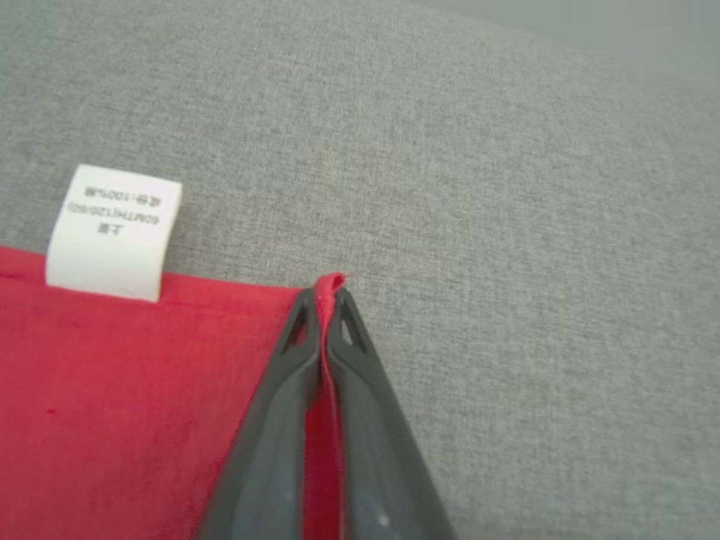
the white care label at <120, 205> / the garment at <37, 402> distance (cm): 5
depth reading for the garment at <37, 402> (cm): 8
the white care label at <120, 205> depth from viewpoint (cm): 9
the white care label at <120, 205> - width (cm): 3
